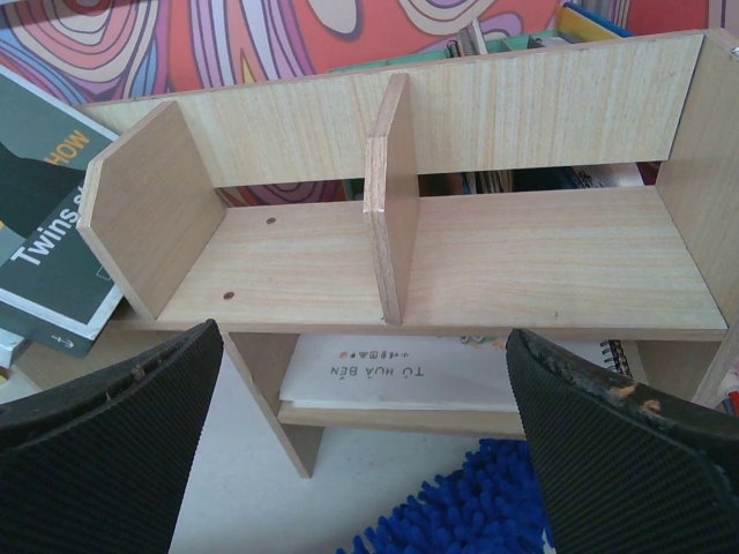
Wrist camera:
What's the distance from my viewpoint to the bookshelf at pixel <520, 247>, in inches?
Depth: 12.8 inches.
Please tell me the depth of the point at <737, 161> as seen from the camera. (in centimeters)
It's 24.0 centimeters away.
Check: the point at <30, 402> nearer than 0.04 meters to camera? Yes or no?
no
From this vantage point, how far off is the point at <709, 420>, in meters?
Looks like 0.076 meters.
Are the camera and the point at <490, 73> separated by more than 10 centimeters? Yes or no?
yes
